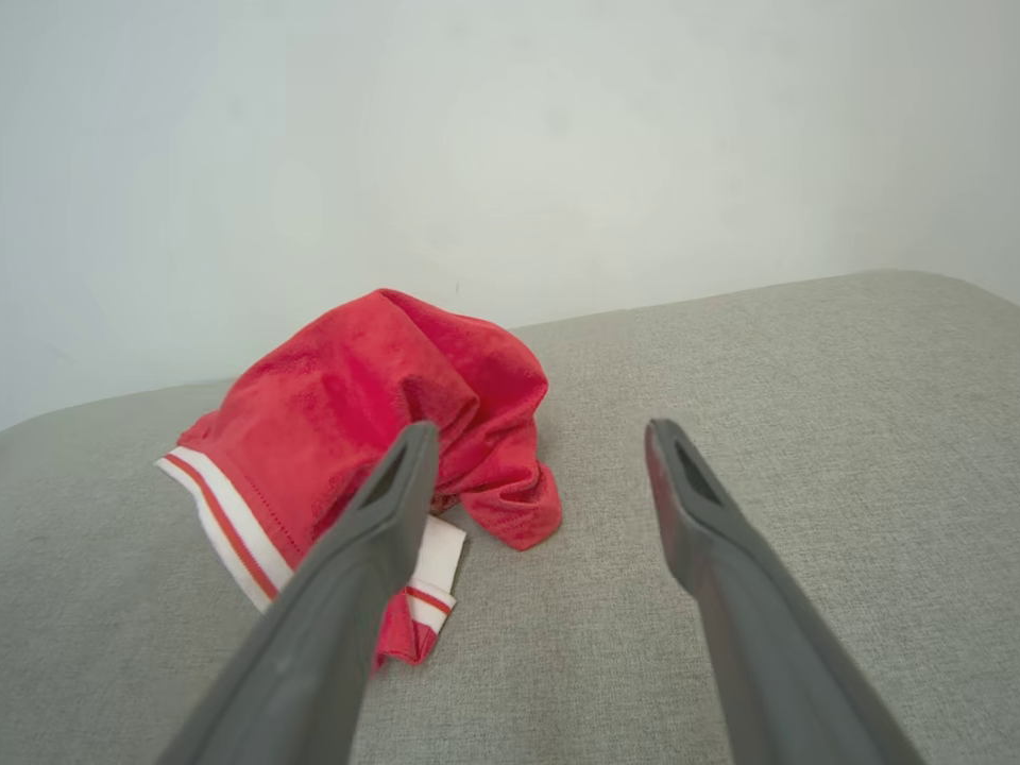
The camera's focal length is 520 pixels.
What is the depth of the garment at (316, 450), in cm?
22.0
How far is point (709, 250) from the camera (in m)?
0.65
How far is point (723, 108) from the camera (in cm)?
57.2
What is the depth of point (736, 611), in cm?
6.8
